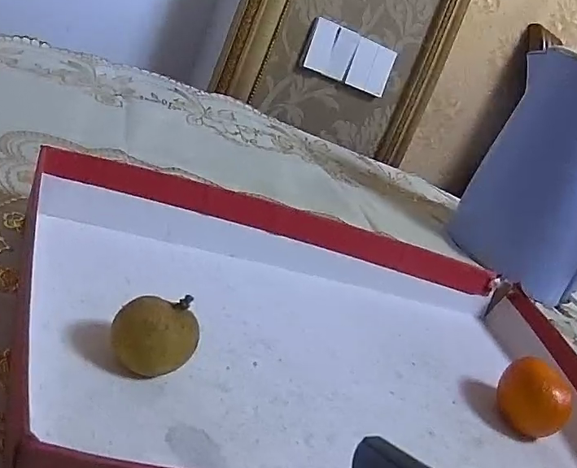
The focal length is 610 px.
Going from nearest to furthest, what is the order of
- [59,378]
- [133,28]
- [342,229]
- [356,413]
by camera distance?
1. [59,378]
2. [356,413]
3. [342,229]
4. [133,28]

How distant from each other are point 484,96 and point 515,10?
0.658 feet

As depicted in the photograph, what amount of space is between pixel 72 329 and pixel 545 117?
476 millimetres

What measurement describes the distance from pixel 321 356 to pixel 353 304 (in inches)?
2.71

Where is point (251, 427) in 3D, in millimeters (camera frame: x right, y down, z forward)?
(-12, 67, 204)

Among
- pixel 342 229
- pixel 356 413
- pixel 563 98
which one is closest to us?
pixel 356 413

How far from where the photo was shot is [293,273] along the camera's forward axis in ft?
1.084

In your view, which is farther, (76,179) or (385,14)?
(385,14)

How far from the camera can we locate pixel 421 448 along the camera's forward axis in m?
0.242

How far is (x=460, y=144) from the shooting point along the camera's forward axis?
1.232m

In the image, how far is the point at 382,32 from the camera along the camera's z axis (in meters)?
1.000

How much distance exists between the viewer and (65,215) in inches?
10.79

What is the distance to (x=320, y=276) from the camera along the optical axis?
34.1cm

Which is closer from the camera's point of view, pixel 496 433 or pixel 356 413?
pixel 356 413

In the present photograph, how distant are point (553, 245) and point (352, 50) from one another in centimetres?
56.9

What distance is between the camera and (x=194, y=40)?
96.3 centimetres

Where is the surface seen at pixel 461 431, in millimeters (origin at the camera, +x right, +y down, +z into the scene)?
(85, 90, 269)

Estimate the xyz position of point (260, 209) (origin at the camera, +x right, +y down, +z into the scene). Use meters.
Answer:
(-0.014, -0.013, 0.317)

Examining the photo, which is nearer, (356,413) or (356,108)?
(356,413)

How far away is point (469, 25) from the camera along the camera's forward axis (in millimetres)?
1116

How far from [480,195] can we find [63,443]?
49.5cm

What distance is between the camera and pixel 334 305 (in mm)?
321

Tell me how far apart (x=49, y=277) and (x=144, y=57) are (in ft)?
2.577
